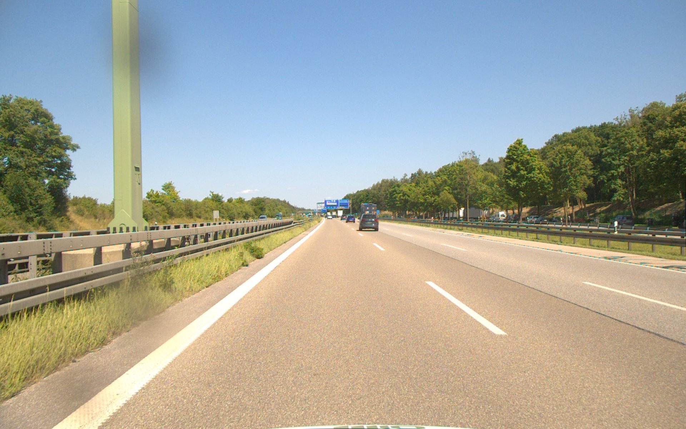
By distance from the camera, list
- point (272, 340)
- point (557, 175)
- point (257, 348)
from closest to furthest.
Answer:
point (257, 348) → point (272, 340) → point (557, 175)

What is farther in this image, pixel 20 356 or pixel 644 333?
pixel 644 333

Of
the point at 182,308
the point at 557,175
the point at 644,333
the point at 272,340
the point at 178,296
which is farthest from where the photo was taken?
the point at 557,175

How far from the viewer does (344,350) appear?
6.36 m

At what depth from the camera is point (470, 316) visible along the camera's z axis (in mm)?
8535

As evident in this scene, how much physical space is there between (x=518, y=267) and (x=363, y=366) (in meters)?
11.6

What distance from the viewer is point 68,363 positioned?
5696 millimetres

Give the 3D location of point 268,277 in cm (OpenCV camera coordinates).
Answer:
(-188, 148, 1341)

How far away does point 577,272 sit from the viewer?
589 inches

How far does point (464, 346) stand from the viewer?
262 inches

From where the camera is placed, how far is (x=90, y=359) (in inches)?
231

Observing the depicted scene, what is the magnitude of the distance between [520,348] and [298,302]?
14.4 feet

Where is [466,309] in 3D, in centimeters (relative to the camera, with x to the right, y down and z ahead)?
(189, 150, 927)

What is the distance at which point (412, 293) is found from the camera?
36.2 ft

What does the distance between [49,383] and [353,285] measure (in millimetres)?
7654

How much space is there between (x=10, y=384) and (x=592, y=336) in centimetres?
625

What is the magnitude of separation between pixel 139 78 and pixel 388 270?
7709 millimetres

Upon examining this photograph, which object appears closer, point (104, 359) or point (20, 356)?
point (20, 356)

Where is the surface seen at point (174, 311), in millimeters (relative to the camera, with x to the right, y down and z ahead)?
(-2633, 1452, 8704)

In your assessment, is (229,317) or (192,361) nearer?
(192,361)

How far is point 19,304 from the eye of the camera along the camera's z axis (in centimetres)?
614

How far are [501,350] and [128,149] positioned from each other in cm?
963

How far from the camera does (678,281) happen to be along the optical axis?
1325cm
